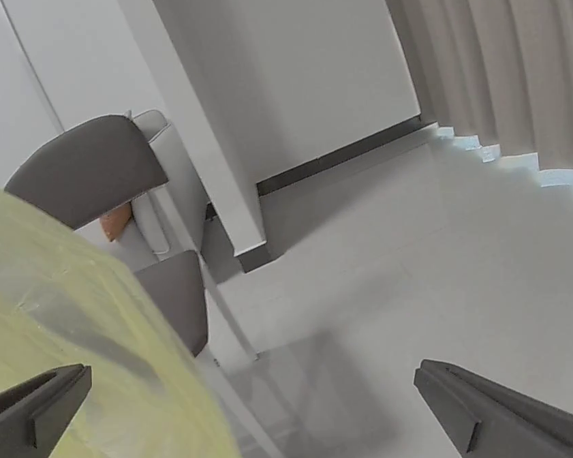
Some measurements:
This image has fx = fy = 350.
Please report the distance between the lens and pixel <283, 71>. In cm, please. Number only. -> 182.4
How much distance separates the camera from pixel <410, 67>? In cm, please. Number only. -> 186.7
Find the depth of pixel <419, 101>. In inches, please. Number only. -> 77.7
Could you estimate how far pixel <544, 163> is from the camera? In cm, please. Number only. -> 117.3
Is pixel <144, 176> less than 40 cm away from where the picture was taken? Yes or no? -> No.
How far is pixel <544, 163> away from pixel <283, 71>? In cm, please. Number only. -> 134.8
